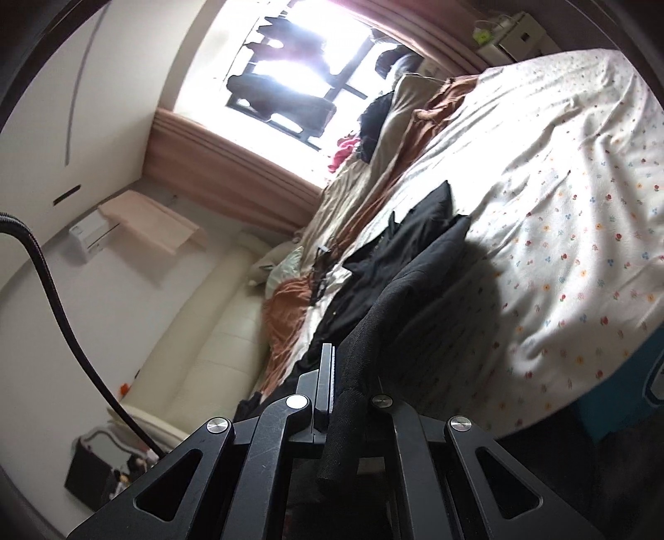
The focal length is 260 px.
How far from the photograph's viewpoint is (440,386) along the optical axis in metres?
0.264

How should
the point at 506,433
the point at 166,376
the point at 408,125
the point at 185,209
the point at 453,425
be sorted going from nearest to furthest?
the point at 453,425
the point at 506,433
the point at 408,125
the point at 166,376
the point at 185,209

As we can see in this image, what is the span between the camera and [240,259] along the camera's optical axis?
209.6cm

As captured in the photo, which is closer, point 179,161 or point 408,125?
point 408,125

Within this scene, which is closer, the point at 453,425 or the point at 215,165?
the point at 453,425

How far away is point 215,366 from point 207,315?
40.5 cm

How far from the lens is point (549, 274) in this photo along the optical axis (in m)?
0.191

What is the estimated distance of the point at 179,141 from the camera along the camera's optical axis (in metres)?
1.672

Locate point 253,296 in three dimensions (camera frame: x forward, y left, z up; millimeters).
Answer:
(1840, 612, -80)

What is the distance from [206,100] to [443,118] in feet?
8.183

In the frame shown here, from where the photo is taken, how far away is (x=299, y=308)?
1.355m

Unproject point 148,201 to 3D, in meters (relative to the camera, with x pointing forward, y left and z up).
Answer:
(1.752, 1.679, 0.759)

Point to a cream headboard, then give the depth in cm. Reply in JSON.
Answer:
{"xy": [199, 332], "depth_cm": 147.7}

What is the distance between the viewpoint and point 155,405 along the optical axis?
102.2cm

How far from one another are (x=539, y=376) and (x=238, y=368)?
59.40 inches

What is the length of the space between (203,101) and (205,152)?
85.9cm

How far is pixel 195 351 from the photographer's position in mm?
1384

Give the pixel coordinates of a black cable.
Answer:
[62,316]

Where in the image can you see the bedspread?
(560, 208)

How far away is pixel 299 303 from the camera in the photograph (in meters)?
1.378
